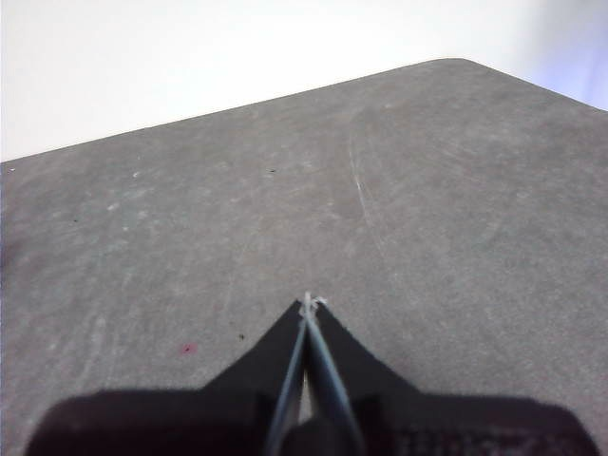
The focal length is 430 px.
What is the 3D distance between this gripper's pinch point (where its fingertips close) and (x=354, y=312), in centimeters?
16.3

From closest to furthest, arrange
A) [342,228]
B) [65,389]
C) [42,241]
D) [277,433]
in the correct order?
[277,433] → [65,389] → [342,228] → [42,241]

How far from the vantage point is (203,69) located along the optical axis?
67.1cm

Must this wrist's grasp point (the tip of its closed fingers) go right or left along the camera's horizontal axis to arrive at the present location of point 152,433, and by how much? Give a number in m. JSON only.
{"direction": "left", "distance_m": 0.019}

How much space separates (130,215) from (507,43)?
68.1 cm

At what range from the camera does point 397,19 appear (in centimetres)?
68.8

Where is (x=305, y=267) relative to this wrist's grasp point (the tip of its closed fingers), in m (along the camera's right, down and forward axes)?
(-0.005, 0.006, 0.205)

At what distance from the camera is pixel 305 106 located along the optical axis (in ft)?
2.223

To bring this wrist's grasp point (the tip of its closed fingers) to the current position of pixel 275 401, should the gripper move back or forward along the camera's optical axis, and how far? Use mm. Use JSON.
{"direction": "back", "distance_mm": 58}

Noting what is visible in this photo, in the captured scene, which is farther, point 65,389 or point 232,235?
point 232,235

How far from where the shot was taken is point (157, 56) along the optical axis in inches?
25.46

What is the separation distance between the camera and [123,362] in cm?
28.6

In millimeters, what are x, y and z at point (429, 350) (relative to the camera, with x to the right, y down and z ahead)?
(70, 74, 256)

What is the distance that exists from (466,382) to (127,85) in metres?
0.638

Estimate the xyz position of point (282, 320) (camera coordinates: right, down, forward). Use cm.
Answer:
(-0.8, 2.5, 11.2)

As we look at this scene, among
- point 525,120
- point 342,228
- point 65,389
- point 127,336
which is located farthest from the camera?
point 525,120

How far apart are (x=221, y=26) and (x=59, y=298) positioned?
464mm

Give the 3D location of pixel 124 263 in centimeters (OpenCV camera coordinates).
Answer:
(-16.6, 3.3, 38.3)

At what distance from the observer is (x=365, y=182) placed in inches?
17.21

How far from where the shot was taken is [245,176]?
0.496 m

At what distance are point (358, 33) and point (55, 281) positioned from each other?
0.561 meters

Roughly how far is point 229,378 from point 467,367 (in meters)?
0.196

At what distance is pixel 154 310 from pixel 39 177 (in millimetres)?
404

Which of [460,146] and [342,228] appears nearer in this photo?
[342,228]

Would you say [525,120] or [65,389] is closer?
[65,389]

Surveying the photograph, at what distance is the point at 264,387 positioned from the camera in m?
0.080

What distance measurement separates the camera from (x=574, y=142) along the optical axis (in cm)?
43.9
